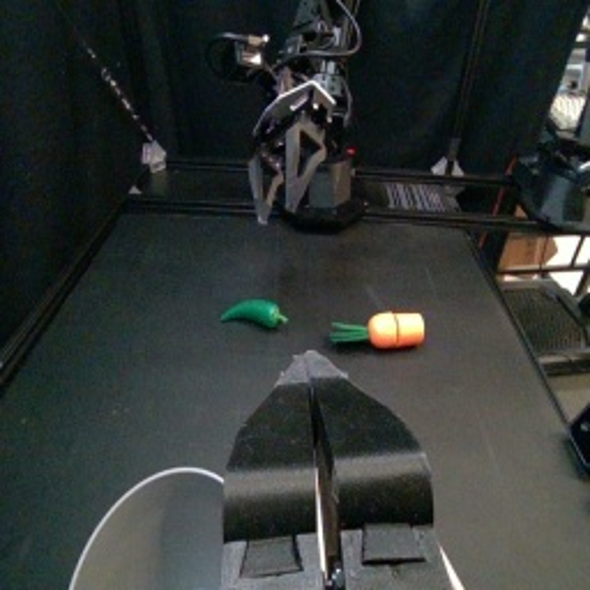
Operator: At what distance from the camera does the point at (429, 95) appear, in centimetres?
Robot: 91.4 centimeters.
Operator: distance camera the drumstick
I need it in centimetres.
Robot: I don't see the drumstick anywhere in the frame.
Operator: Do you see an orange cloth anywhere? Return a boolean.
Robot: False
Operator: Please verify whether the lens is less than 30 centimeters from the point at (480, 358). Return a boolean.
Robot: False
